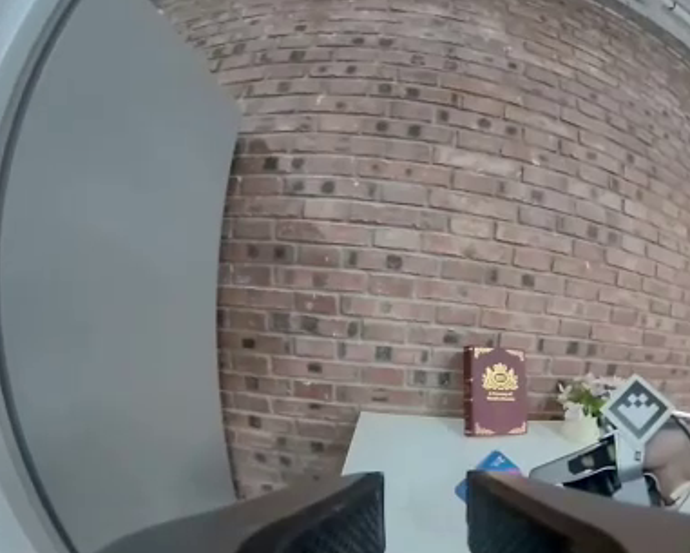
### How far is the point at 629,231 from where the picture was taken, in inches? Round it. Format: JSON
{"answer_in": 22}

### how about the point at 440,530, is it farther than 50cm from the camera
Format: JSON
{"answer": false}

